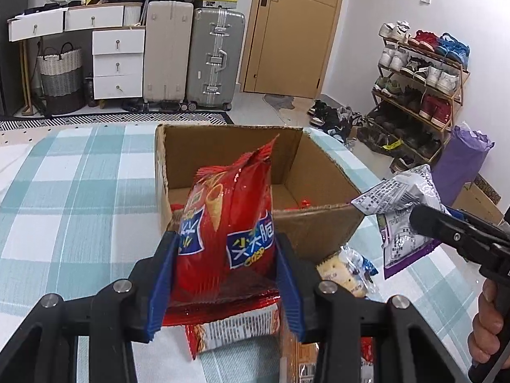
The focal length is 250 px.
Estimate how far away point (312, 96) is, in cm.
317.3
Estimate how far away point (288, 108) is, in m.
2.673
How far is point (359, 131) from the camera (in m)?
1.447
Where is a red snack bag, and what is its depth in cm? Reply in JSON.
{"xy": [224, 270], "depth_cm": 10.1}
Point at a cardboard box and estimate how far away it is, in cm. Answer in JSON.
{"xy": [304, 171], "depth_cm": 38.2}
